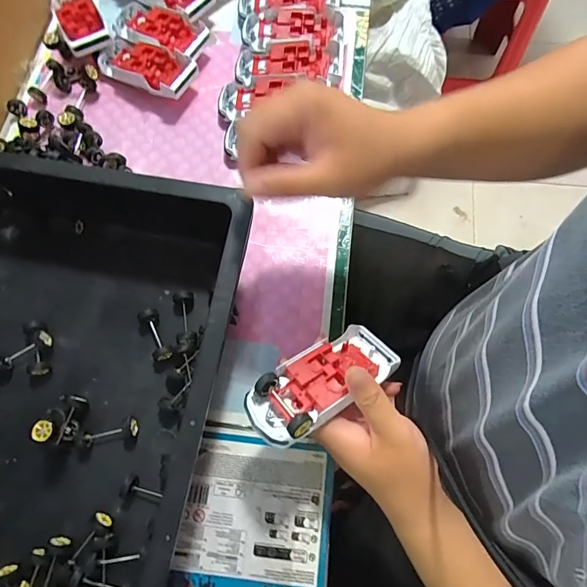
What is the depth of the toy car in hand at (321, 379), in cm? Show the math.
Edges: (254, 427), (378, 338)
True span ~ 12.5 cm
Apparent span = sqrt((378 - 254)**2 + (427 - 338)**2) = 153 px
Focal length ~ 390 px
Distance from the camera = focal length * true span / apparent span = 390 * 12.5 / 153 = 31.9 cm
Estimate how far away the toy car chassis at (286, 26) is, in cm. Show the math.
Edges: (241, 32), (342, 23)
True span ~ 12.9 cm
Apparent span = sqrt((342 - 241)**2 + (32 - 23)**2) = 101 px
Distance from the camera = focal length * true span / apparent span = 390 * 12.9 / 101 = 49.8 cm
